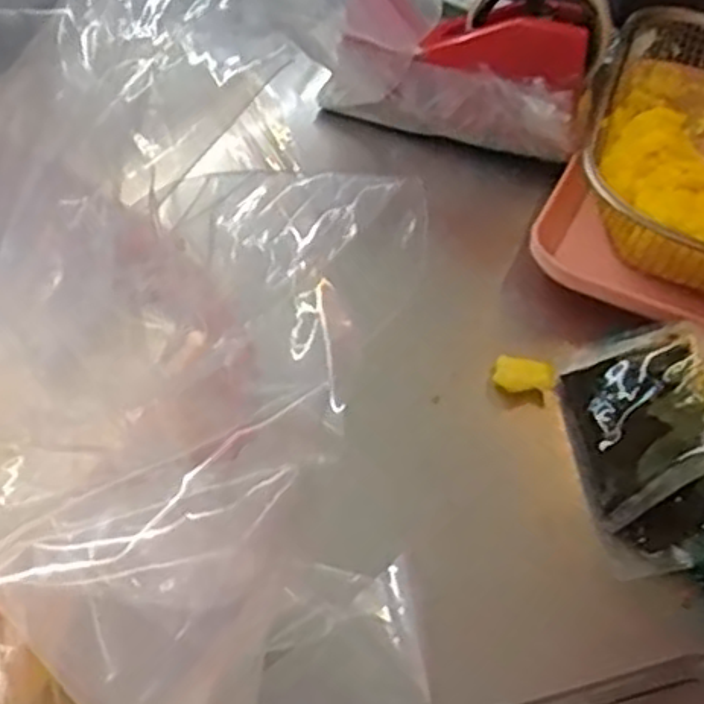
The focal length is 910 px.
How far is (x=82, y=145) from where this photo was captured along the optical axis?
18.0cm

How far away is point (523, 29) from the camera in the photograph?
0.54 metres

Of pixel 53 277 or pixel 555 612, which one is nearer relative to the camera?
pixel 53 277

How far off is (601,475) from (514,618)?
70 millimetres

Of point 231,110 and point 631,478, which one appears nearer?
point 231,110

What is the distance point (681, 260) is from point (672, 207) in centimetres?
3.4

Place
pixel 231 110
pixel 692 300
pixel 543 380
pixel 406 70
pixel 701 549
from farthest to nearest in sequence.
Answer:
pixel 406 70, pixel 692 300, pixel 543 380, pixel 701 549, pixel 231 110

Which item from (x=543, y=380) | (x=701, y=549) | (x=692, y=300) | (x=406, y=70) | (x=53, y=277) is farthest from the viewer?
(x=406, y=70)

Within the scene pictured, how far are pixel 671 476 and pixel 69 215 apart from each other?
0.27m

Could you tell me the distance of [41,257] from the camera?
0.637ft

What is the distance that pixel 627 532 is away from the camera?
0.38 m

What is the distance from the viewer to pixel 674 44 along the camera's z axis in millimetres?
669

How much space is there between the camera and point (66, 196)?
0.615ft

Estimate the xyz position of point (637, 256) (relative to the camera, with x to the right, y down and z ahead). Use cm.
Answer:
(15.2, -5.1, 48.8)

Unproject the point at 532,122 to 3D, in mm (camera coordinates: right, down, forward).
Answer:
(110, -140, 555)

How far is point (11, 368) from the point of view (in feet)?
0.65

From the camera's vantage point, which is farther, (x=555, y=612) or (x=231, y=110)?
(x=555, y=612)

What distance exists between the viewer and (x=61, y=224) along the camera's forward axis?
19.0 centimetres

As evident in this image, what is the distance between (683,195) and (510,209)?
0.10m

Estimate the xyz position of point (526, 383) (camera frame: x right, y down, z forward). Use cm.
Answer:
(8.2, 1.5, 43.1)

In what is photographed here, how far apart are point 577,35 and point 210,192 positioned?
415 mm

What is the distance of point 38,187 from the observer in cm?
18.7
